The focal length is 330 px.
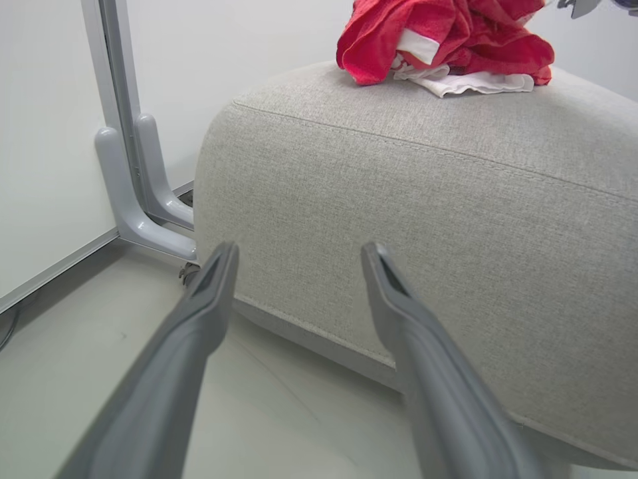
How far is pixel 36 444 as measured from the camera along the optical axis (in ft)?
1.112

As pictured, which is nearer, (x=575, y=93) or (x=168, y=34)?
(x=575, y=93)

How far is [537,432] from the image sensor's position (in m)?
0.301

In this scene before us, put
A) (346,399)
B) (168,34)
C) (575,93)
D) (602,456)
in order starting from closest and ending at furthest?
(602,456) → (575,93) → (346,399) → (168,34)

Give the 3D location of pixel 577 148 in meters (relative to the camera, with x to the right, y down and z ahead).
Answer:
(0.192, -0.068, 0.240)

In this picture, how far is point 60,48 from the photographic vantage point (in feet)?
1.194

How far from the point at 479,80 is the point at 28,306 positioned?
0.677 m

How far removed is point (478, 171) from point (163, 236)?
0.484 m

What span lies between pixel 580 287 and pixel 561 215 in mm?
53

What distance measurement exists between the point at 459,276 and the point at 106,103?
0.510 meters

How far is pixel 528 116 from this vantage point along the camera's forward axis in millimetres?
268

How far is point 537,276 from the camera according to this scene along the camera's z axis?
23.6cm

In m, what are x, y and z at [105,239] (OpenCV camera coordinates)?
(-0.350, -0.001, 0.519)

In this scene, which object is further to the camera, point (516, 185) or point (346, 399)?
point (346, 399)

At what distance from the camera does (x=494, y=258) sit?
243mm

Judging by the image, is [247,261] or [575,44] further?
[575,44]

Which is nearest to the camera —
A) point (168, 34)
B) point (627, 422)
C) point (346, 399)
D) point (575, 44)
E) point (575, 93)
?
point (627, 422)

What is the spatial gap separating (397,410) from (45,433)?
41.5 centimetres

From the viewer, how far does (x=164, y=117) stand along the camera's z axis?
1.854ft

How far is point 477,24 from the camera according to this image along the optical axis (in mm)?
297

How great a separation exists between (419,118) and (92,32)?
43.2 cm

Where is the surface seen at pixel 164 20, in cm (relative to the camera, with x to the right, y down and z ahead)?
(-24.6, -34.9, 49.2)

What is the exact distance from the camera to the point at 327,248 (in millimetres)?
297
